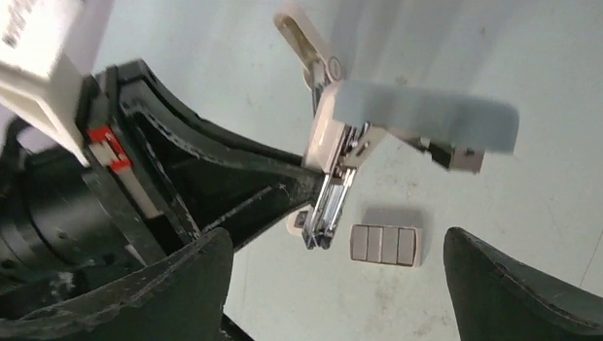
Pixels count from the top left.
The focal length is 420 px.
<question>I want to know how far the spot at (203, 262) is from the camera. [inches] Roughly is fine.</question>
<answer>5 inches</answer>
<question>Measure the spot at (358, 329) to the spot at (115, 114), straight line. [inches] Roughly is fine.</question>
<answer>10 inches</answer>
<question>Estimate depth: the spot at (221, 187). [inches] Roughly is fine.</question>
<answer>9 inches</answer>
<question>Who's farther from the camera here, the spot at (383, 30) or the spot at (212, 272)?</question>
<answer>the spot at (383, 30)</answer>
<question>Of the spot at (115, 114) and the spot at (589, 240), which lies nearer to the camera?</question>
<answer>the spot at (115, 114)</answer>
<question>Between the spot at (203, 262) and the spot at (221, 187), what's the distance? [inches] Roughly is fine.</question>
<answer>4 inches</answer>
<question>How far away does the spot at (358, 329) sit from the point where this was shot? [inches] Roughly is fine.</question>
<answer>13 inches</answer>
